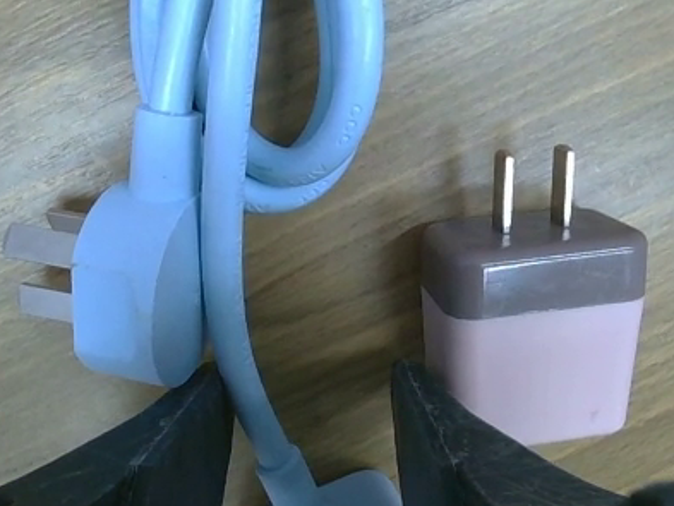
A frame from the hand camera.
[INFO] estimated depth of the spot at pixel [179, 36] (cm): 10.8
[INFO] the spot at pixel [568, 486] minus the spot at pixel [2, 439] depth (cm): -7.1
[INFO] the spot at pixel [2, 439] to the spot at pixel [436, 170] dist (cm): 11.3
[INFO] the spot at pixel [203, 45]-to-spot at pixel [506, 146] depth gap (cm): 3.6
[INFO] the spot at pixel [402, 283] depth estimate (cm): 15.1
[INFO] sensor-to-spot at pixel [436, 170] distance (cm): 14.6
